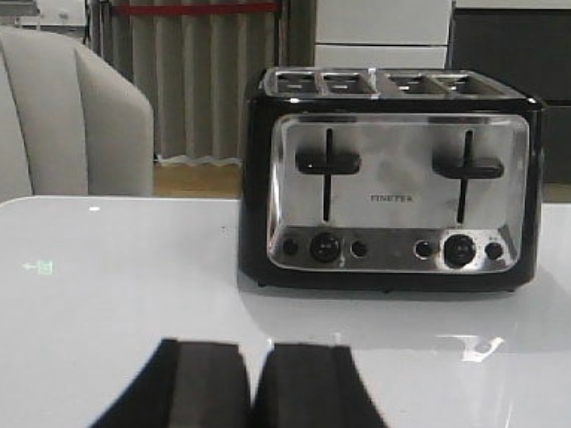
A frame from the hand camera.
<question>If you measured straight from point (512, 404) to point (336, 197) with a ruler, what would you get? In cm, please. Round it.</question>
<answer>22 centimetres.</answer>
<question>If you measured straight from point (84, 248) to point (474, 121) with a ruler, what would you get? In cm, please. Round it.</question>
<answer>41 centimetres.</answer>
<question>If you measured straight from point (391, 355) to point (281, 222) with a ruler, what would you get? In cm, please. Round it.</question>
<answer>15 centimetres.</answer>
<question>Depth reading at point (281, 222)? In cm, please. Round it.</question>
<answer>63 centimetres.</answer>
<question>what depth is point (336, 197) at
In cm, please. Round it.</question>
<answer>63 centimetres.</answer>
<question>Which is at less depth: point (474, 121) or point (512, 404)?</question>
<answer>Point (512, 404).</answer>
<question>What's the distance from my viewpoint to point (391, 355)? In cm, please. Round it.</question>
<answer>55 centimetres.</answer>
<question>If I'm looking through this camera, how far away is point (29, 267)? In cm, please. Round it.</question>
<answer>70 centimetres.</answer>
